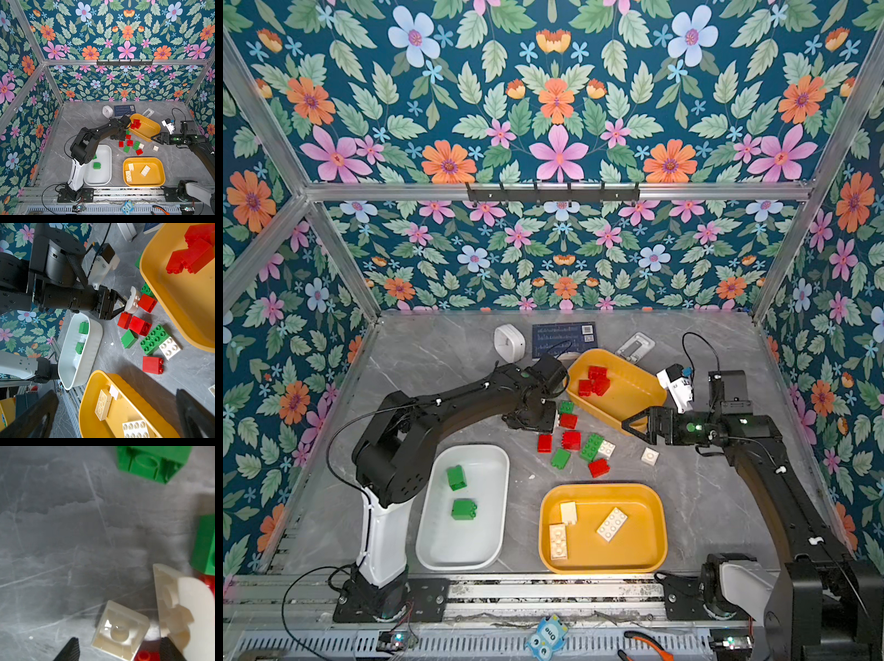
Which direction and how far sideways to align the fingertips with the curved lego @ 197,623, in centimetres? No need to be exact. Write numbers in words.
Right four centimetres.
